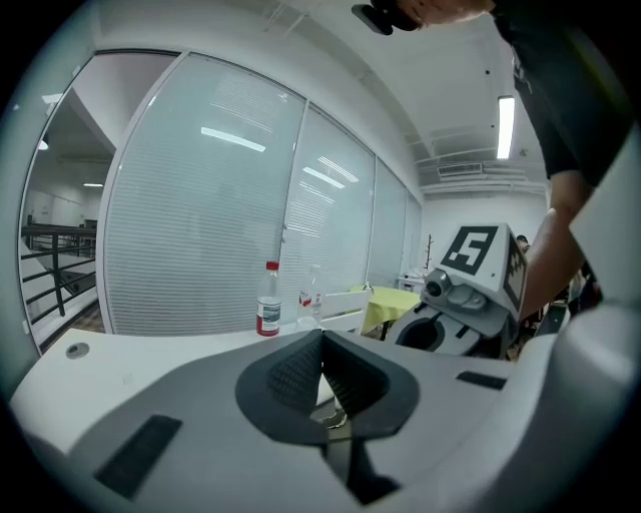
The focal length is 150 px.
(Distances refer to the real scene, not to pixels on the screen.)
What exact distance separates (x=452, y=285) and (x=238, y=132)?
1.241 meters

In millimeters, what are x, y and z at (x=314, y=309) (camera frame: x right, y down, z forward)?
(-17, 155, 430)

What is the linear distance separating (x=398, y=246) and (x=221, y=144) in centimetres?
248.9

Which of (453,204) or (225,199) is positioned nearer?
(225,199)

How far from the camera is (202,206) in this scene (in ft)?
2.327

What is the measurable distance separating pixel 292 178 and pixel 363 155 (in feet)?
3.459

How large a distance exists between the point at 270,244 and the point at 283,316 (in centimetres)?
54.9

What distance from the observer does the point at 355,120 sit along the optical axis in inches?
55.45

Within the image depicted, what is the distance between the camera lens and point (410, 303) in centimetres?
111.7

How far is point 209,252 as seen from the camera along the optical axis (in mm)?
766

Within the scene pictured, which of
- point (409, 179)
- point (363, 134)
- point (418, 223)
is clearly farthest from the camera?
point (418, 223)

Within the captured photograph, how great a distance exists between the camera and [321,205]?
123.0cm

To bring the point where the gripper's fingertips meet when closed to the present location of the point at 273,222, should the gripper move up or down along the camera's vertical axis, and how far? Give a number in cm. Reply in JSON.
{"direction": "up", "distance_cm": 28.5}

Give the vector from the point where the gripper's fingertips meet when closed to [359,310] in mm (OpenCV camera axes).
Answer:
(223, 269, 755)

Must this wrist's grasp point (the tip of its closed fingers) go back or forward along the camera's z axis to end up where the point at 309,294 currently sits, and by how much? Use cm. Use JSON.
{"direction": "forward", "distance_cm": 31.3}

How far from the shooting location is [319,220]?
1.237 meters

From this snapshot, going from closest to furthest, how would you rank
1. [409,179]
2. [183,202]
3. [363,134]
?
1. [183,202]
2. [363,134]
3. [409,179]

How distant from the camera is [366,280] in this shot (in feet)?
5.722

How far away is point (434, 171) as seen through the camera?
2.665 m

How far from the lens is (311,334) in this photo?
10.0cm

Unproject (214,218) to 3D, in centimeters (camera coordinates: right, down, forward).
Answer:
(-61.5, -22.0, 76.2)

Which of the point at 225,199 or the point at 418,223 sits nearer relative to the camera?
the point at 225,199

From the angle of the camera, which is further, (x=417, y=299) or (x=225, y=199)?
(x=417, y=299)

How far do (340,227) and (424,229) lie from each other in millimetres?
2786

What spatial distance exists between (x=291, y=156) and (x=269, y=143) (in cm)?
18.9

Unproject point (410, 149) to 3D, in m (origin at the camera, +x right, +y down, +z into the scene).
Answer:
(1.829, -2.188, 2.445)

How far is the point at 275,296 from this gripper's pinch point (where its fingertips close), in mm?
293
